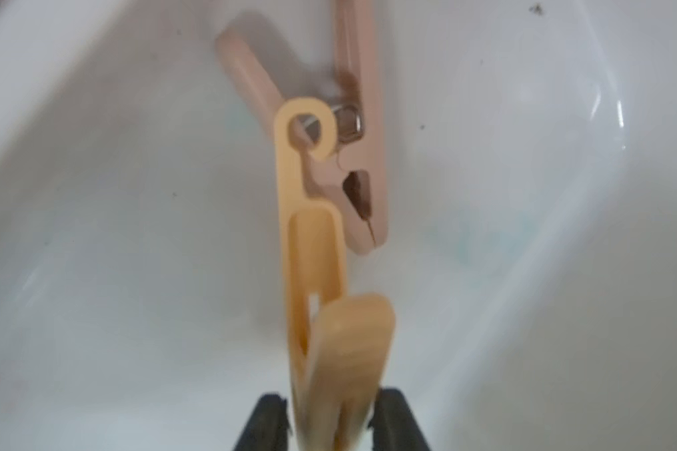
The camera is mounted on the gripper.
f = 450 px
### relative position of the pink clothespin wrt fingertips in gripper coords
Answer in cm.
Right 0.3 cm, up 3.5 cm, forward 3.4 cm.

